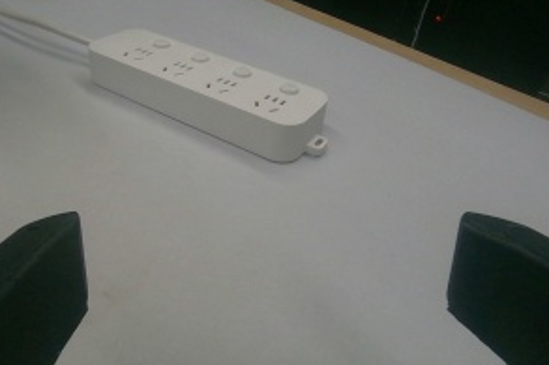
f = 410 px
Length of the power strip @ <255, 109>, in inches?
7.7 in
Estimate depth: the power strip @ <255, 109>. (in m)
0.280 m
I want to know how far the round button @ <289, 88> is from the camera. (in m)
0.305 m
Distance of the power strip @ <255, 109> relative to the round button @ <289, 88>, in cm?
4.3 cm
